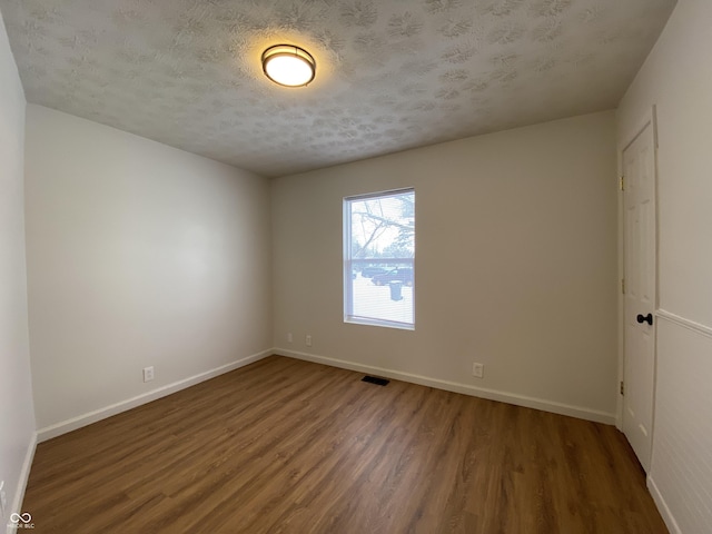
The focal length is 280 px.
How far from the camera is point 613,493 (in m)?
1.55

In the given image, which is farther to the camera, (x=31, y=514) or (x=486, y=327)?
(x=486, y=327)

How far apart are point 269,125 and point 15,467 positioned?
266cm

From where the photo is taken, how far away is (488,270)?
261 centimetres

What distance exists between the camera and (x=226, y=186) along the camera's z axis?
11.1 feet

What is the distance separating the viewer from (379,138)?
2682 millimetres

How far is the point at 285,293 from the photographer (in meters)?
3.93

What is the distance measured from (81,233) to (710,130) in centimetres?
373

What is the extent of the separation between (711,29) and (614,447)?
7.60ft

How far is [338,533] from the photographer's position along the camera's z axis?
134cm

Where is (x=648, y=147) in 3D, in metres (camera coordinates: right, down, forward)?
(1.68, -0.69, 1.64)

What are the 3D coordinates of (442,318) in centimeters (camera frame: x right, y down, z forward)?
(86, 52, 283)

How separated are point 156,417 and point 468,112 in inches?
140

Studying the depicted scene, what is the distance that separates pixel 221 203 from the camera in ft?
10.9

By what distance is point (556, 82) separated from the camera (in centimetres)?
184

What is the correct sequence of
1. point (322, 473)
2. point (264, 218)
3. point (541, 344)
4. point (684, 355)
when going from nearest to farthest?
point (684, 355) < point (322, 473) < point (541, 344) < point (264, 218)

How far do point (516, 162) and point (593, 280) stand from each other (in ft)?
3.76

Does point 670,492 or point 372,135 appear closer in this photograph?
point 670,492

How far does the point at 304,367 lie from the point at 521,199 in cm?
295

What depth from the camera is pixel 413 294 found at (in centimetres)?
304

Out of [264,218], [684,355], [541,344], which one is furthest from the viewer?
[264,218]

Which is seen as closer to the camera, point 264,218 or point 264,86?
point 264,86

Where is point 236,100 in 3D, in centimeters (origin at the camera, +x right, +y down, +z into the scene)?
(-86, -120, 204)
